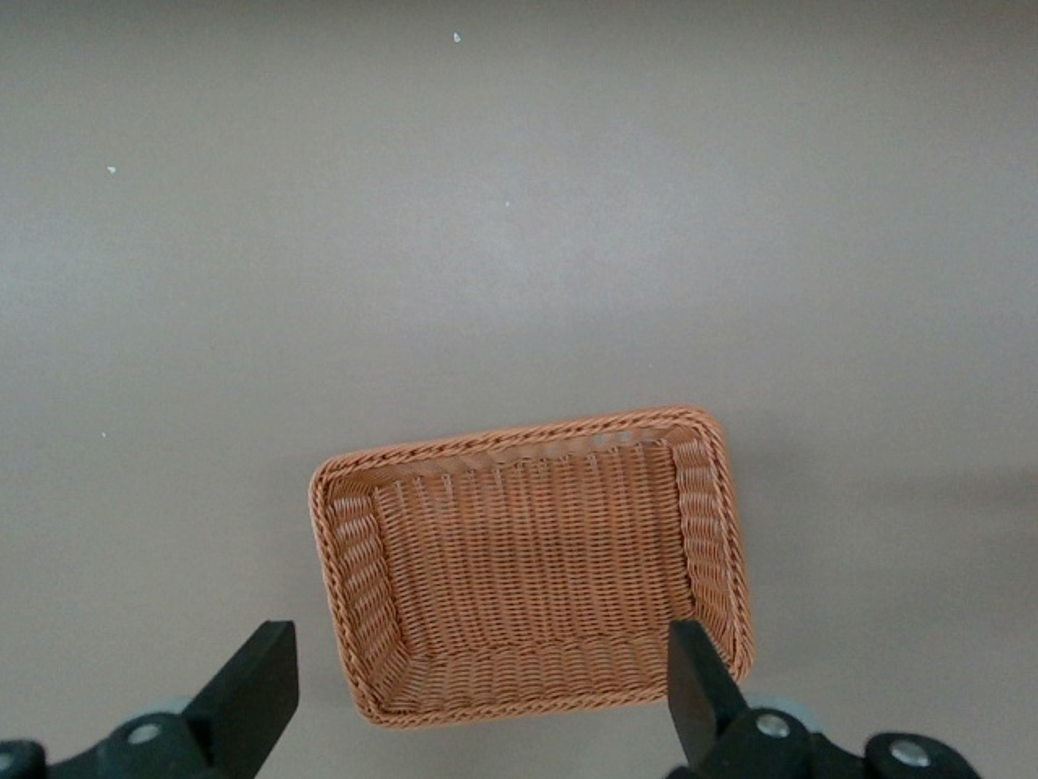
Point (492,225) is 0.0 cm above the table.
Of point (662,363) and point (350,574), point (350,574) is higher.
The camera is 55.7 cm above the table.
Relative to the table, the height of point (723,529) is 5.8 cm.
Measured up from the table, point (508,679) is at 3.9 cm.
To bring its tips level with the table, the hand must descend 40.1 cm.
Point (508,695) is 5.5 cm above the table.
